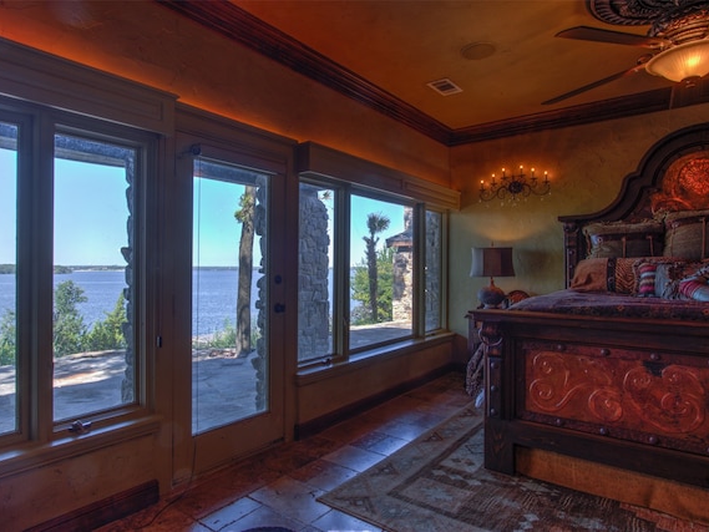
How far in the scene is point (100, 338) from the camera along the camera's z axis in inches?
84.0

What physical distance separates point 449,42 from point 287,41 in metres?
1.09

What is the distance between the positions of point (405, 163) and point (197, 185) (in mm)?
2340

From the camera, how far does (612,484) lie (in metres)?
2.27

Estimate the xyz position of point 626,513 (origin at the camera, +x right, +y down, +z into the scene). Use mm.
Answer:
(1298, 1188, 2143)

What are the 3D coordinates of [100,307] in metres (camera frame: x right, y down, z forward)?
(-1.26, 0.20, 2.14)

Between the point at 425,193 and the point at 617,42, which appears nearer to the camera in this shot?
the point at 617,42

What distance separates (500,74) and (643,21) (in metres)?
0.99

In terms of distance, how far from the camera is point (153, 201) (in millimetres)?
2229

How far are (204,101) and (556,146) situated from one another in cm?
354

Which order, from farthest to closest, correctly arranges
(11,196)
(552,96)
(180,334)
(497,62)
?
(552,96) > (497,62) > (180,334) > (11,196)

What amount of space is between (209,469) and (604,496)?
6.95ft

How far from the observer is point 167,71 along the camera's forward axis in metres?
2.28

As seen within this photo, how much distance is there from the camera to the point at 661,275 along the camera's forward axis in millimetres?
3166

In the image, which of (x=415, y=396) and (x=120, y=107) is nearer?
(x=120, y=107)

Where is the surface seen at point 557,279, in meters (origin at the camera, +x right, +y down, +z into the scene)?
(2.03, 0.14, 4.47)

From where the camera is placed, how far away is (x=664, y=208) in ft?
12.8

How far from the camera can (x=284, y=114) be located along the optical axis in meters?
2.97

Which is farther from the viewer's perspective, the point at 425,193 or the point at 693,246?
the point at 425,193

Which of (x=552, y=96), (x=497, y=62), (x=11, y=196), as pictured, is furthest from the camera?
(x=552, y=96)

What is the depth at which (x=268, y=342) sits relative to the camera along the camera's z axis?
2.89m

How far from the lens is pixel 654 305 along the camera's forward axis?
7.23ft

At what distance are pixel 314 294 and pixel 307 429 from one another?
973mm
